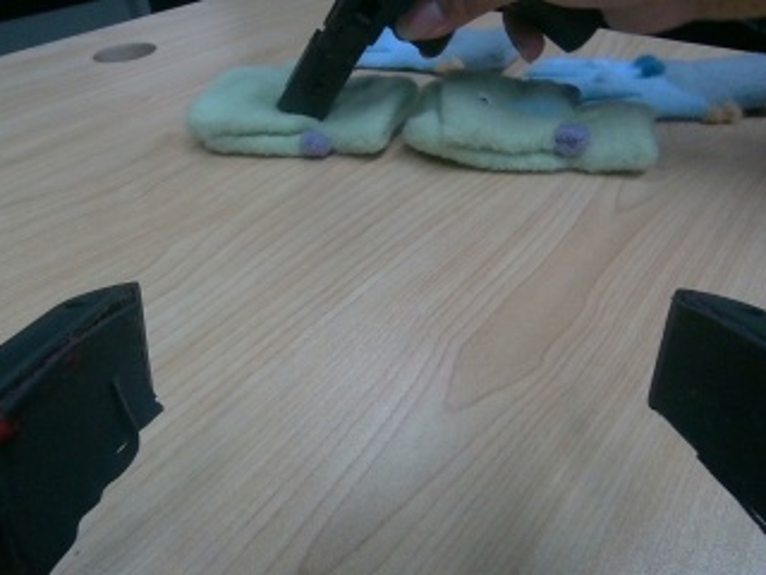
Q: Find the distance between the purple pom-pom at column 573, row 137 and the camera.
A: 23.2 centimeters
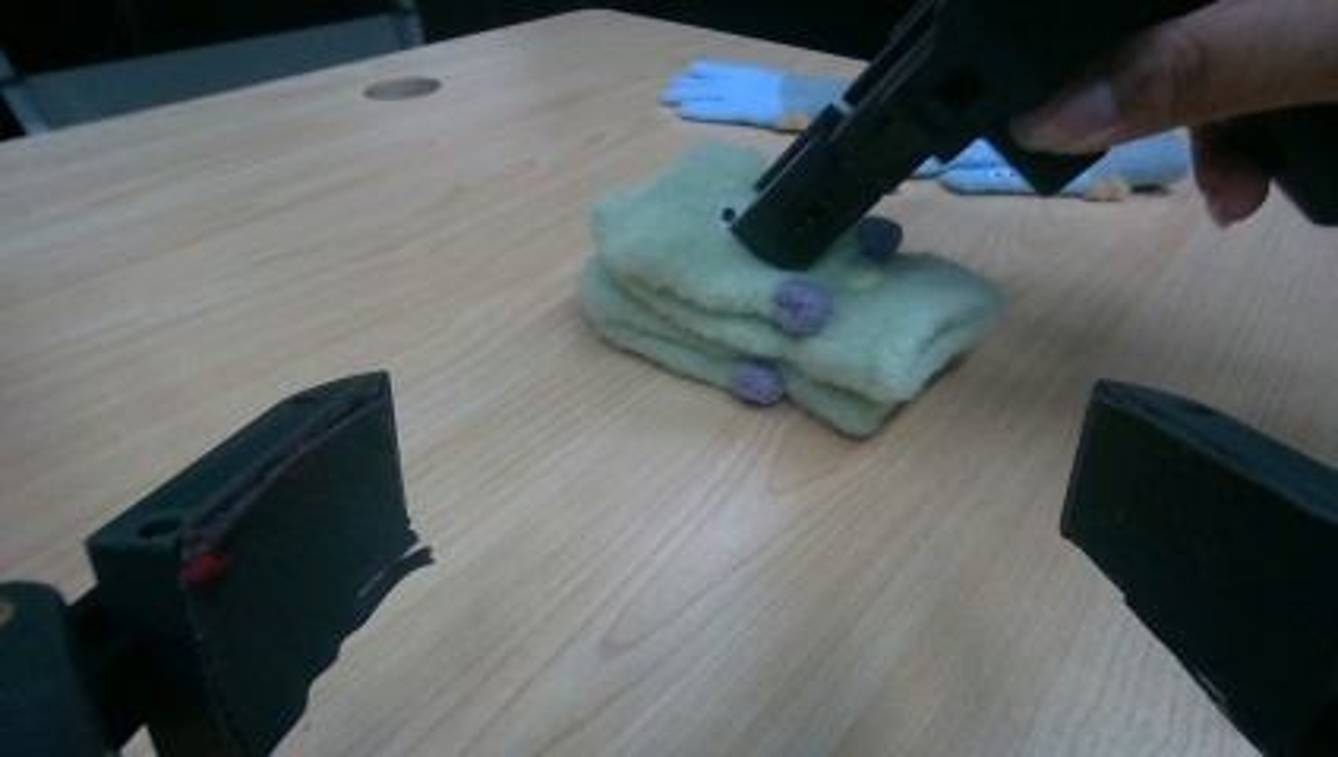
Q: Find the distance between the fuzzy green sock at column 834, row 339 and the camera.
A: 18.4 centimeters
